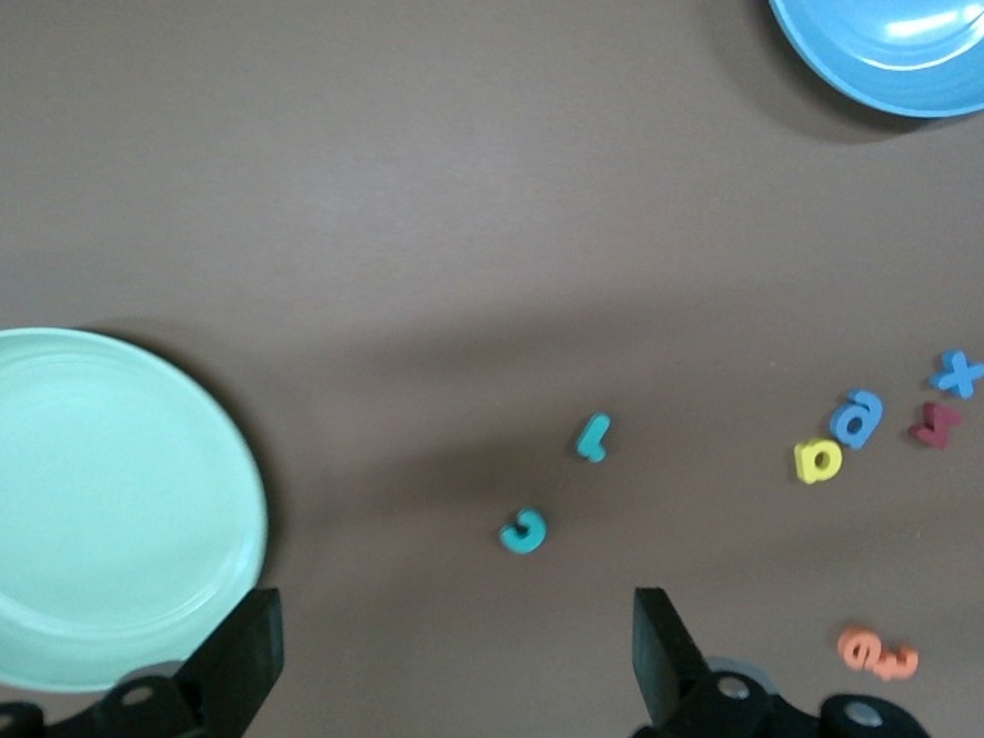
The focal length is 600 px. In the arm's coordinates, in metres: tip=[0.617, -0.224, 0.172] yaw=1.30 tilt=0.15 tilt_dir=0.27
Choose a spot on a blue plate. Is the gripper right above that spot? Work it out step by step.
Blue plate: at (907, 57)
Where the gripper would land: (453, 418)
Gap right in the image ~ 0.256 m
Gap up in the image ~ 0.192 m
Image right, in the arm's axes = (cos(yaw), sin(yaw)) = (cos(1.30), sin(1.30)) = (0.267, 0.964)
Image up, in the arm's axes = (-sin(yaw), cos(yaw)) = (-0.964, 0.267)
Move = gap right * image right + gap up * image up = 0.256 * (0.267, 0.964) + 0.192 * (-0.964, 0.267) = (-0.117, 0.298) m
Target = tip + move = (0.617, -0.224) + (-0.117, 0.298) = (0.500, 0.074) m
Distance to move = sqrt((-0.117)**2 + 0.298**2) = 0.320 m
Lined up (within 0.02 m)? 0.320 >= 0.02, so no
